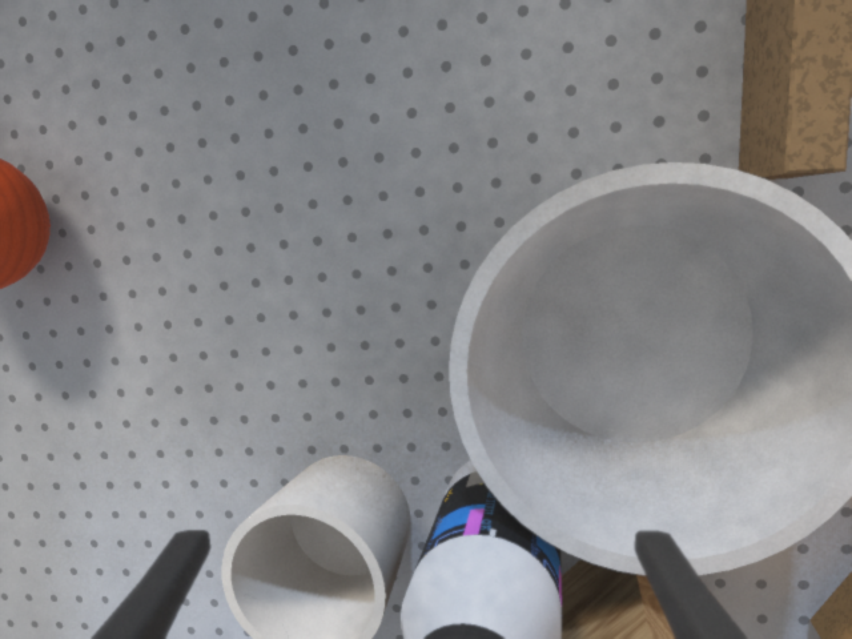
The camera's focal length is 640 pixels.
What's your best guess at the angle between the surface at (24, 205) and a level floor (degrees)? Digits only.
89
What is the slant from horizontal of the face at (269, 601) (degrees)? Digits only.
87
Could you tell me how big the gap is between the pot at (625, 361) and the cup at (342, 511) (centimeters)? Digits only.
4.8
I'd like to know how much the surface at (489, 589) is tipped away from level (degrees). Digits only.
66
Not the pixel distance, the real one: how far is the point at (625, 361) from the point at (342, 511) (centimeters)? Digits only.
10.9
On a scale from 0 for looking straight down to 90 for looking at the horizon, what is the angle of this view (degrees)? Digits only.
15
